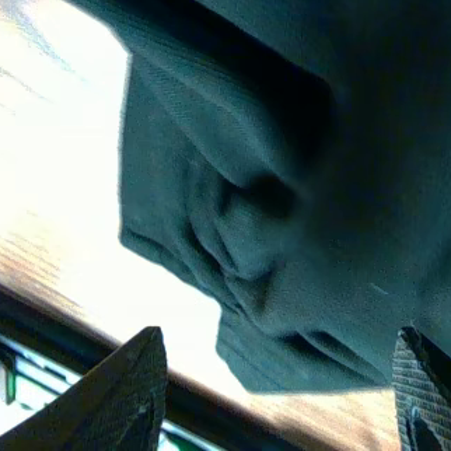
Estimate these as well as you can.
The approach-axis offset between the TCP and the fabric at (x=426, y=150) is 0.05 m.
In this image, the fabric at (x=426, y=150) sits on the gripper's right.
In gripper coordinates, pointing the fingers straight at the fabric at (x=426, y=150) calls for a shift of 0.04 m right and 0.03 m up.
